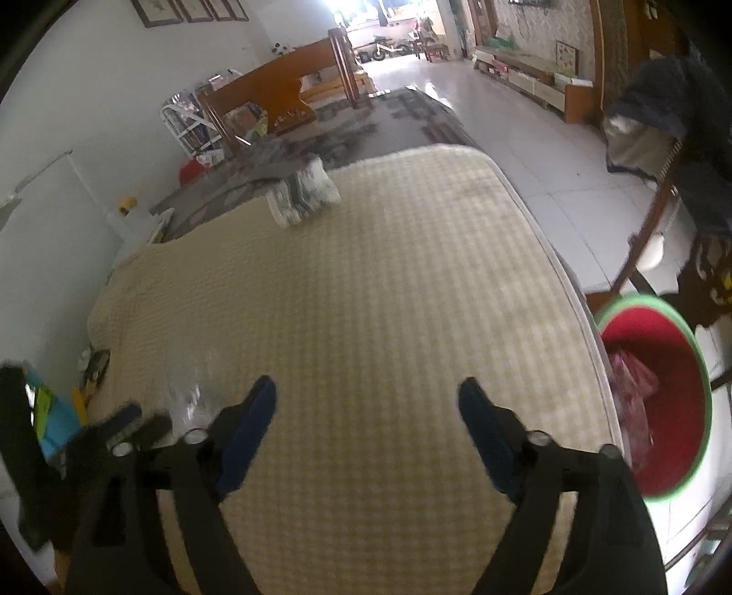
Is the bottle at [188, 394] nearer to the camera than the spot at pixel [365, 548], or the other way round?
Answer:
the spot at pixel [365, 548]
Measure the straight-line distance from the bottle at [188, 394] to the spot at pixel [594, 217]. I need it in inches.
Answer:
65.7 inches
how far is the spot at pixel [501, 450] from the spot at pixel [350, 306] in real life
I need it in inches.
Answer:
7.3 inches
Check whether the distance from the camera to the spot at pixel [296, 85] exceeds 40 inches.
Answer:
no
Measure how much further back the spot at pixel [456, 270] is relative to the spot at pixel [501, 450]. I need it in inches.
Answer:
6.2 inches
